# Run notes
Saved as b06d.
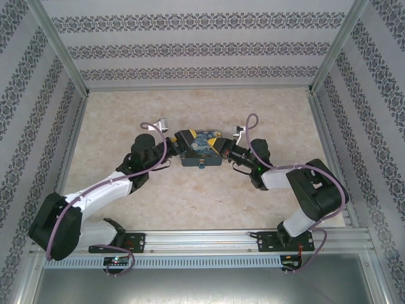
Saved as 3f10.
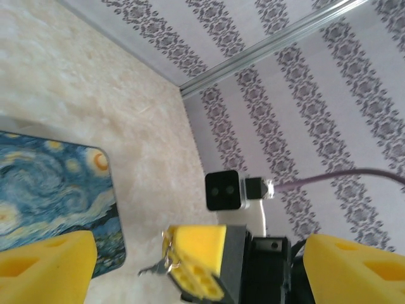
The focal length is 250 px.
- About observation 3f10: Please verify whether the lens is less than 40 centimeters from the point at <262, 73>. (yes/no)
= no
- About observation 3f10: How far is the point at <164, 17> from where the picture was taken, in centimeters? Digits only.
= 57.8
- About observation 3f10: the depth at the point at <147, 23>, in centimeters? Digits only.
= 57.9
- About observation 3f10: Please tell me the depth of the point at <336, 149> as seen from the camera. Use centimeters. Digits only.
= 65.1
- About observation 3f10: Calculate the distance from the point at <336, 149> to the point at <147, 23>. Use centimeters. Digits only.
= 56.8
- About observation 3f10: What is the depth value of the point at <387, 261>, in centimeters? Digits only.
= 7.1
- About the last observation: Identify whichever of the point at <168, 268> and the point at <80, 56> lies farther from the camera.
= point at <80, 56>
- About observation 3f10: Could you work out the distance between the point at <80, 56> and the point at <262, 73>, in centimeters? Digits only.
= 53.3
